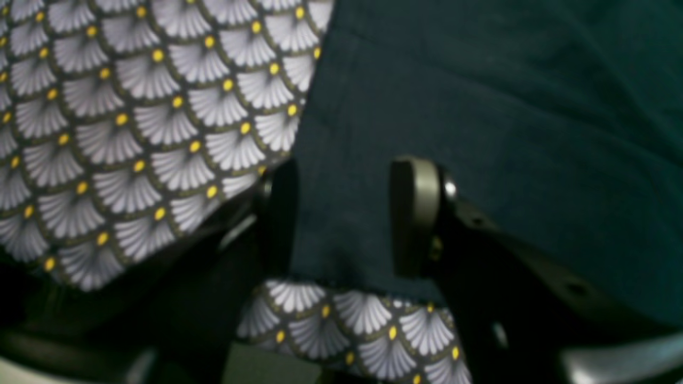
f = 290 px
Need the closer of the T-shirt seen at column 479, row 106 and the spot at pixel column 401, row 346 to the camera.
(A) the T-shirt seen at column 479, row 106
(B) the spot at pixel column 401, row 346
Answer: (B)
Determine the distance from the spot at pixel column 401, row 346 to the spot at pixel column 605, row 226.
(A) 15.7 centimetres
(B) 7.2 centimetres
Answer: (A)
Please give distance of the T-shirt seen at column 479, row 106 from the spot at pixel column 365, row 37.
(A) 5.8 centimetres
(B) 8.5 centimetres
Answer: (B)
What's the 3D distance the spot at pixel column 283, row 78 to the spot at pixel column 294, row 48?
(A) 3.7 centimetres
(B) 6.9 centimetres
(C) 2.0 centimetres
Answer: (C)
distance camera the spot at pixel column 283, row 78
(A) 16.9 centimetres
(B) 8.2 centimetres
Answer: (A)
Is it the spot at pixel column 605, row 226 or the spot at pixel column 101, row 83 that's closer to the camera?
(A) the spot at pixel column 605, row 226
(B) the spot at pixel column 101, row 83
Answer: (B)
